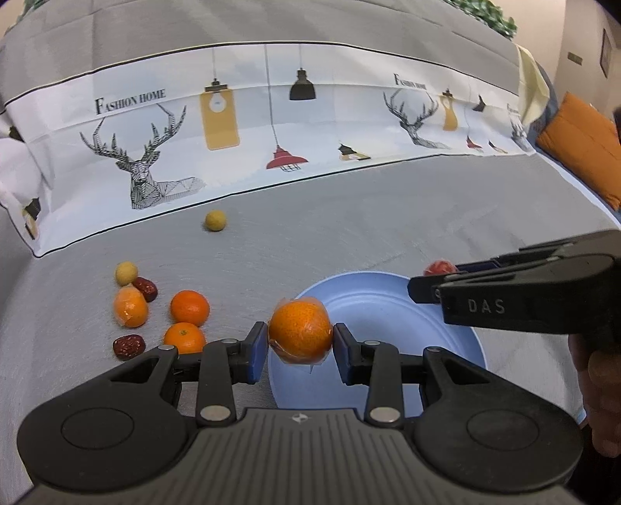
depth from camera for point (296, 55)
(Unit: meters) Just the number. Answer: 0.455
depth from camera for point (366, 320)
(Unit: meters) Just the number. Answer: 0.275
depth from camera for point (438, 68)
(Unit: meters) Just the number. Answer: 0.583
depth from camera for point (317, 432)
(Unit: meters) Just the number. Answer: 0.055
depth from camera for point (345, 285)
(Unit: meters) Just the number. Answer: 0.289
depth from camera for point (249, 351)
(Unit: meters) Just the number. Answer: 0.104
